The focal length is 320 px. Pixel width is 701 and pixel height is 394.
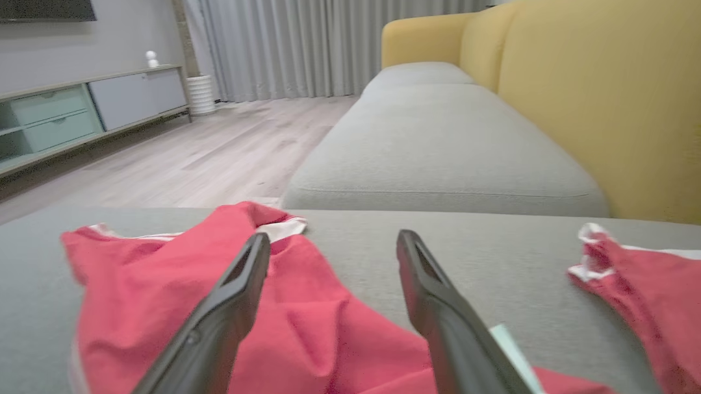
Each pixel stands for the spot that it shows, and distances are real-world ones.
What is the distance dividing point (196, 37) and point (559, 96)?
3645mm

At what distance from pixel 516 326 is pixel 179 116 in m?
3.533

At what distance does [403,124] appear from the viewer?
80.5 centimetres

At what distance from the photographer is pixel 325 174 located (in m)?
0.604

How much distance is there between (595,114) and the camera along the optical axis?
2.078 ft

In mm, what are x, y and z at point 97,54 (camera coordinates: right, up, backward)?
(-1903, 1084, -2308)

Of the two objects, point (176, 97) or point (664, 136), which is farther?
point (176, 97)

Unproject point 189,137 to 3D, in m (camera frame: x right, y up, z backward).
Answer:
(-1.224, 0.449, -2.381)

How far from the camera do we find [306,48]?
3474 millimetres

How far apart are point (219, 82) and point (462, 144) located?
3.773 meters

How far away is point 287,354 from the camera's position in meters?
0.155

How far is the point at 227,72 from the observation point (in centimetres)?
369.5

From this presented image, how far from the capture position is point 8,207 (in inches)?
56.10

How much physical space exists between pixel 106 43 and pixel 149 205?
6.207 ft

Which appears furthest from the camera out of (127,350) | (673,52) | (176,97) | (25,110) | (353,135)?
(176,97)

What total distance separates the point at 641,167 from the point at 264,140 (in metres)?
1.981

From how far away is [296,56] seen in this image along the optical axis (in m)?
3.524

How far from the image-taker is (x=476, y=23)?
1933 mm

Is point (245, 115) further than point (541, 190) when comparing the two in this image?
Yes

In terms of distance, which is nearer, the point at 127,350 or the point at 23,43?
the point at 127,350

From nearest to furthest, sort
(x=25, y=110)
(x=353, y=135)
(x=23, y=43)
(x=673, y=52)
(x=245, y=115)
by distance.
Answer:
(x=673, y=52) < (x=353, y=135) < (x=25, y=110) < (x=23, y=43) < (x=245, y=115)

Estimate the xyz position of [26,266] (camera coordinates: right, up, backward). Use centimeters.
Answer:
(-36.4, -7.7, -32.3)

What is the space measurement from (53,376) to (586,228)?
0.406 m
